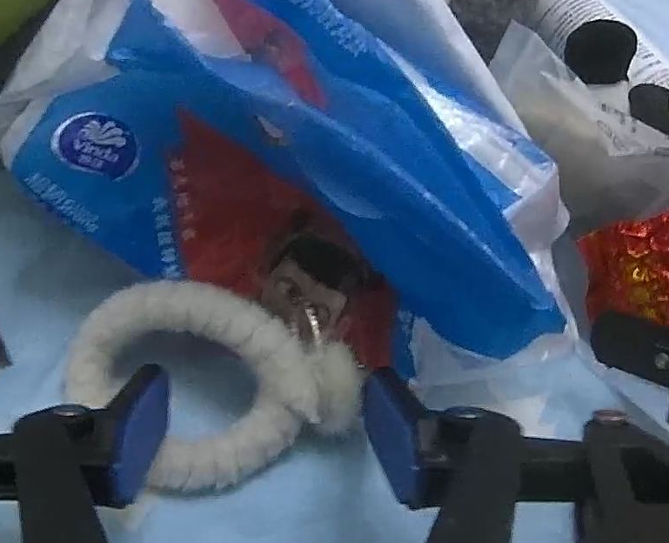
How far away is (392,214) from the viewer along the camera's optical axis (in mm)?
151

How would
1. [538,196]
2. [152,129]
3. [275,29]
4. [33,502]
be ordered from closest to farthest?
[33,502] < [275,29] < [152,129] < [538,196]

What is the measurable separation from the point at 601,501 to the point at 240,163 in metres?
0.129

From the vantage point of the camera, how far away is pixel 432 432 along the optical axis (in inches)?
4.28

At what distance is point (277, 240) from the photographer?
0.594 feet

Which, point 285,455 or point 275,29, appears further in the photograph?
point 285,455

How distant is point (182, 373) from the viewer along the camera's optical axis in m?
0.183

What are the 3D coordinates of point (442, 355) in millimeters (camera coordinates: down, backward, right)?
(23, -174, 29)

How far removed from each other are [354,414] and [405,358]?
0.83 inches

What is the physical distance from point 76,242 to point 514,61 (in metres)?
0.165

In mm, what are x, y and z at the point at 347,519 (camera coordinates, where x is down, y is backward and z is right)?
(68, -169, 5)

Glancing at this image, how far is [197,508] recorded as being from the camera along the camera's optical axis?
161 millimetres

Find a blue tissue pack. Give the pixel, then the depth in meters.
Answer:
[270,137], 0.149 meters

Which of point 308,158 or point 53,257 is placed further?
point 53,257

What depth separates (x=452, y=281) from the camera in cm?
16.0

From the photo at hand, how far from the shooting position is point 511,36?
22.0 cm

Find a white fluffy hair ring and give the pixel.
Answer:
[201, 380]

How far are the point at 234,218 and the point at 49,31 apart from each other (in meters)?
0.070

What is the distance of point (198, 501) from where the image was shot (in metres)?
0.162
